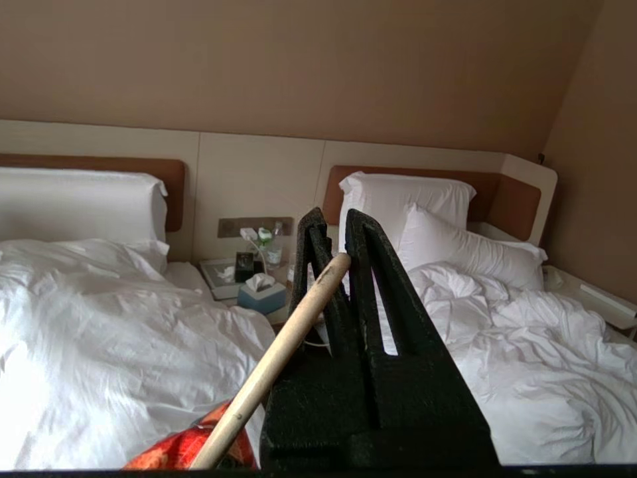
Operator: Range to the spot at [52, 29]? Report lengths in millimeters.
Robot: 1267
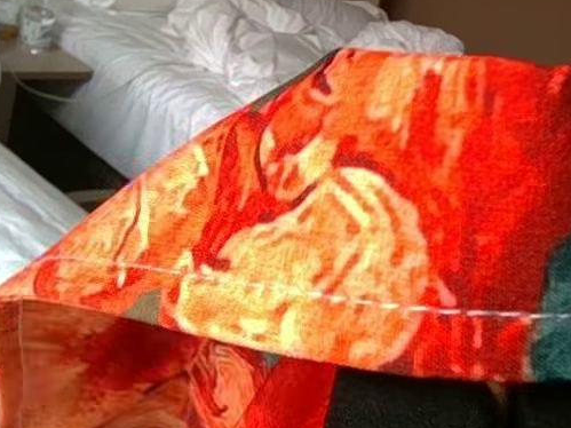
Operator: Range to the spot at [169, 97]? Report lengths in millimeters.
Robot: 1678
